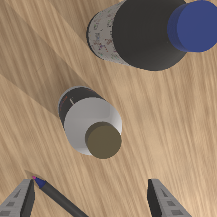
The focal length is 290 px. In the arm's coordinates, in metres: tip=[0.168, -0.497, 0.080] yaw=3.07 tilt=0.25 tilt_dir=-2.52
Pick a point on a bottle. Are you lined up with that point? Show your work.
Bottle: pixel (90, 122)
Where the gripper would land: (66, 127)
Offset right in the picture ~ 0.018 m
Offset up in the picture ~ 0.009 m
Picture right, in the arm's axes = (cos(yaw), sin(yaw)) = (cos(3.07), sin(3.07)) = (-0.997, 0.072)
Picture up, in the arm's axes = (-sin(yaw), cos(yaw)) = (-0.072, -0.997)
Move = offset right * picture right + offset up * picture up = 0.018 * (-0.997, 0.072) + 0.009 * (-0.072, -0.997) = (-0.019, -0.008) m
New position = tip + move = (0.168, -0.497) + (-0.019, -0.008) = (0.149, -0.505) m
Length of the move = sqrt((-0.019)**2 + (-0.008)**2) = 0.021 m
Lined up (within 0.02 m)? 0.021 >= 0.02, so no
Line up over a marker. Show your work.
Marker: pixel (59, 198)
Where the gripper would land: (66, 127)
Offset right in the picture ~ -0.003 m
Offset up in the picture ~ -0.125 m
Picture right, in the arm's axes = (cos(yaw), sin(yaw)) = (cos(3.07), sin(3.07)) = (-0.997, 0.072)
Picture up, in the arm's axes = (-sin(yaw), cos(yaw)) = (-0.072, -0.997)
Move = offset right * picture right + offset up * picture up = -0.003 * (-0.997, 0.072) + (-0.125) * (-0.072, -0.997) = (0.012, 0.124) m
New position = tip + move = (0.168, -0.497) + (0.012, 0.124) = (0.180, -0.373) m
Length of the move = sqrt(0.012**2 + 0.124**2) = 0.125 m
Lined up to begin with (within 0.02 m)? 0.125 >= 0.02, so no
